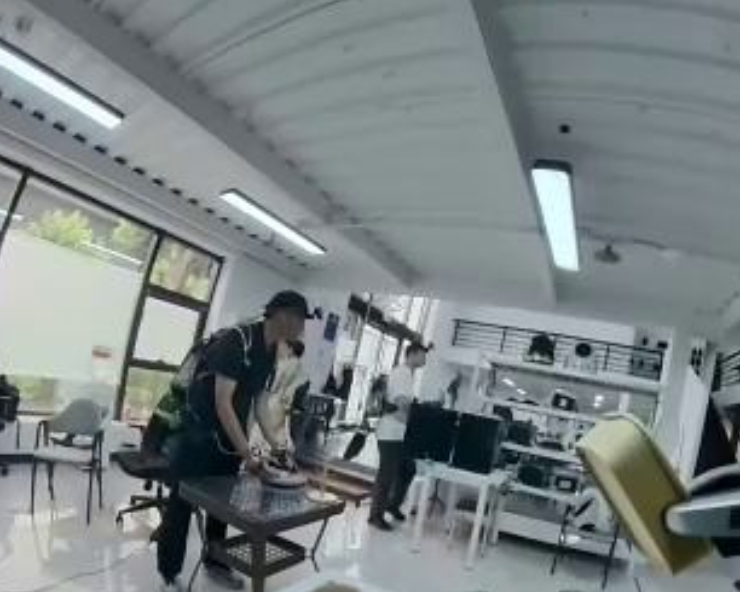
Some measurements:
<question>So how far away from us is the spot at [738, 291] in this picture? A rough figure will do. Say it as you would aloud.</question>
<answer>two hundred thirty-seven centimetres</answer>
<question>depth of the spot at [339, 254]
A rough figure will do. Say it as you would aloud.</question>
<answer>five hundred centimetres</answer>
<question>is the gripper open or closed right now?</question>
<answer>can't tell from this view</answer>
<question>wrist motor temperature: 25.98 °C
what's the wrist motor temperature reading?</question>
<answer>the wrist motor is at 25.98 °C.</answer>
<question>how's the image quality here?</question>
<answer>it's a bit soft and blurry, though the room is brightly lit.</answer>
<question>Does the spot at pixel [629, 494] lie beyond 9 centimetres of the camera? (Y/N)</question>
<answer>Y</answer>
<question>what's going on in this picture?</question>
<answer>a person in a dark cap and dark clothes leans over a small dark table in a bright white room, while someone in a light top stands further back near some shelves.</answer>
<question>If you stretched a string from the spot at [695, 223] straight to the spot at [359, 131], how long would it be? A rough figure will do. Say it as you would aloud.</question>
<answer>two hundred forty centimetres</answer>
